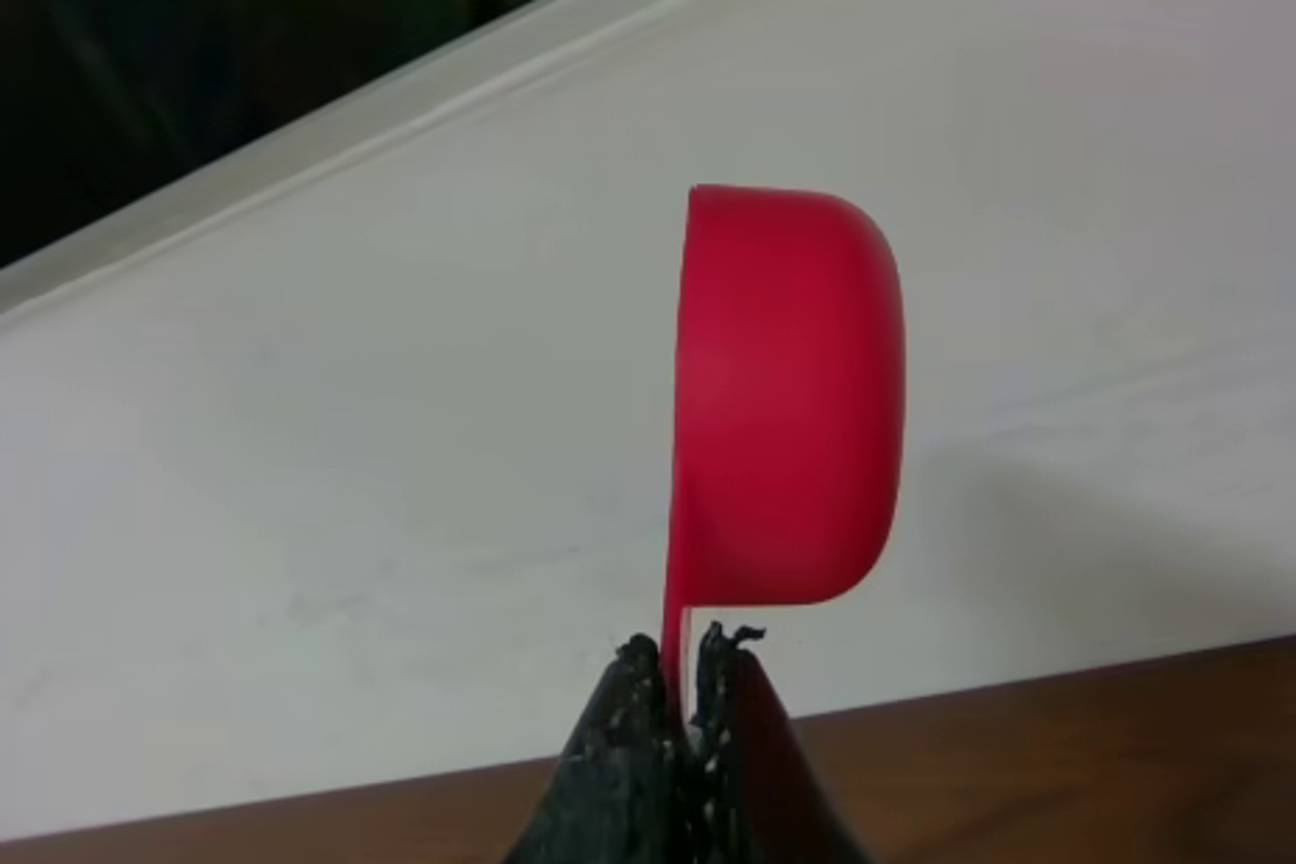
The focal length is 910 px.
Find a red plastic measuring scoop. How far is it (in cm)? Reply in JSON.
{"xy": [790, 344], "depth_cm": 9.4}
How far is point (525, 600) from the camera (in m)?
0.490
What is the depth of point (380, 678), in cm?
54.3
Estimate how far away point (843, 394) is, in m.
0.093
